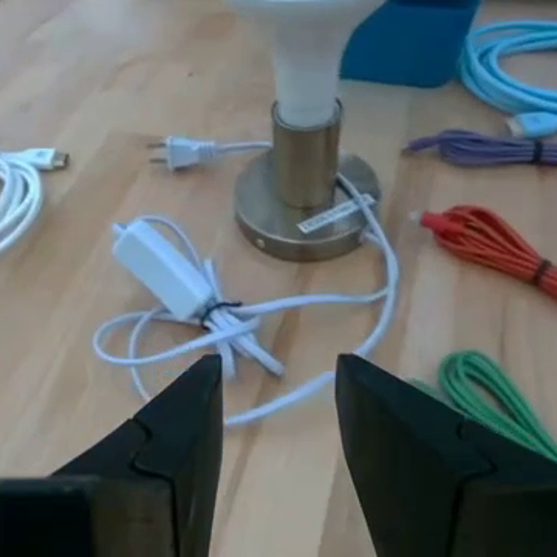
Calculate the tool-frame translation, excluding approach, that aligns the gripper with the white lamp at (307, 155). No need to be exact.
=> Right 3 cm, up 3 cm.
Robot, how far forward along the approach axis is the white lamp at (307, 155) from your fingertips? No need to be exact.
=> ~20 cm.
